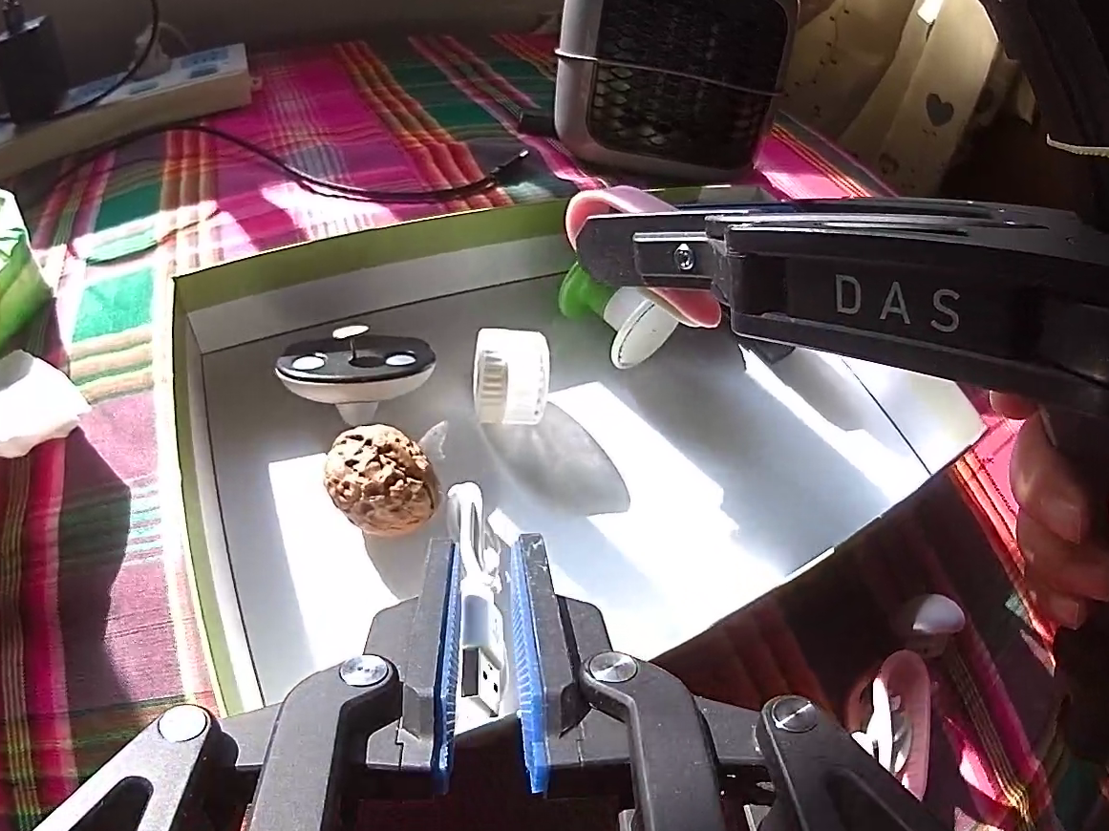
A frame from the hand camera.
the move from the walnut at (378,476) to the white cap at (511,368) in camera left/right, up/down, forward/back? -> Right: 0.032 m, up: 0.027 m and forward: 0.023 m
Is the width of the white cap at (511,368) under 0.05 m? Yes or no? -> Yes
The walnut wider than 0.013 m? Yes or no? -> Yes
